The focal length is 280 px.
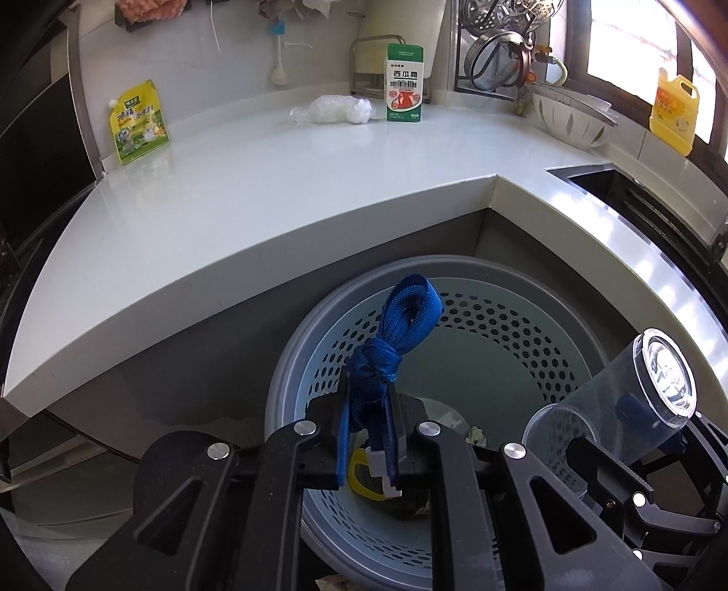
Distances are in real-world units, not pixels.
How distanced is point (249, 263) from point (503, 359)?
271mm

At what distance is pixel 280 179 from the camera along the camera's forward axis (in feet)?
0.66

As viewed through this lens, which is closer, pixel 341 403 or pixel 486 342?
pixel 341 403

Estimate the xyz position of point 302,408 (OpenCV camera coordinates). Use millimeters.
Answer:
(-43, 74, 184)

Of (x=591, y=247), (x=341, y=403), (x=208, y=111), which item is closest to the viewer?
(x=341, y=403)

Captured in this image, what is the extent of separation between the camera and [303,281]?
19.0cm

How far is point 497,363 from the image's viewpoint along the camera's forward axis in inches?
11.35

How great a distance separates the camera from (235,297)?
160mm

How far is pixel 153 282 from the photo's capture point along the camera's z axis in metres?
0.13

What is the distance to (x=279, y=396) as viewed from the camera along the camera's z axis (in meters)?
0.16

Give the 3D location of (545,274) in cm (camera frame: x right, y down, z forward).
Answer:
(17.9, -2.9, 23.2)

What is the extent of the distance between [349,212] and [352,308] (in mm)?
82

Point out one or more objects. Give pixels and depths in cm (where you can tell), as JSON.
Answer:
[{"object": "green carton", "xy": [404, 84], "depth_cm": 30.0}, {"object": "crumpled plastic bag", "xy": [334, 109], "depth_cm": 30.8}, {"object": "cup", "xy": [637, 400]}, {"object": "white counter", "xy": [272, 182], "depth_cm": 19.9}, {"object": "yellow-green pouch", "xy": [136, 121]}, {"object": "knotted blue strap", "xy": [395, 337], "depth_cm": 9.3}]

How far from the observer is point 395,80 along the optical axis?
11.62 inches

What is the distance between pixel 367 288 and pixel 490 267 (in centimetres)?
11.0

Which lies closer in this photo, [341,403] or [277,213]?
[341,403]

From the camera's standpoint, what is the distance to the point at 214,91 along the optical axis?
0.43m

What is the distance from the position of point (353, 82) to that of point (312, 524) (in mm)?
848
